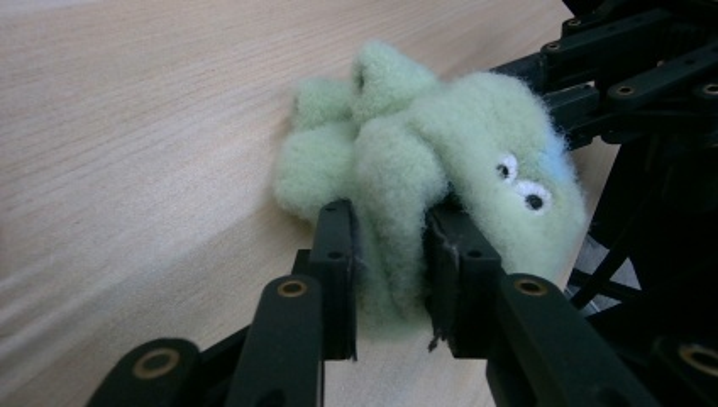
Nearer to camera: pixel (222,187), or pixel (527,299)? pixel (527,299)
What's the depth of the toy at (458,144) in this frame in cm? 9.9
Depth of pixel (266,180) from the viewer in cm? 11.6
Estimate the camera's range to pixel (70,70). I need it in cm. 10.0
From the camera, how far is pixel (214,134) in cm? 11.4
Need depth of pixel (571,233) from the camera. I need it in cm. 9.7
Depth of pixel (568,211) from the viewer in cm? 9.8
